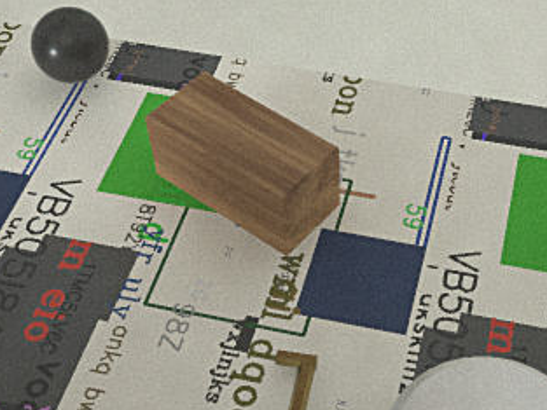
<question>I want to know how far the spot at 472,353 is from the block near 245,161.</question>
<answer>I'd say 139 mm.</answer>
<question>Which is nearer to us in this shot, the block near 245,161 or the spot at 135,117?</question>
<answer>The block near 245,161, by the look of it.</answer>
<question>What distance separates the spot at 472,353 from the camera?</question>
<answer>The camera is 473 mm from the spot at 472,353.</answer>
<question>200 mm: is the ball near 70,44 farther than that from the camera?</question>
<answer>yes</answer>
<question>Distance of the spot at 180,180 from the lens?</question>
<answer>Roughly 540 mm from the viewpoint.</answer>
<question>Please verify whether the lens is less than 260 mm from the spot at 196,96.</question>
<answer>no</answer>
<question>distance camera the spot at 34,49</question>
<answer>Around 581 mm.</answer>
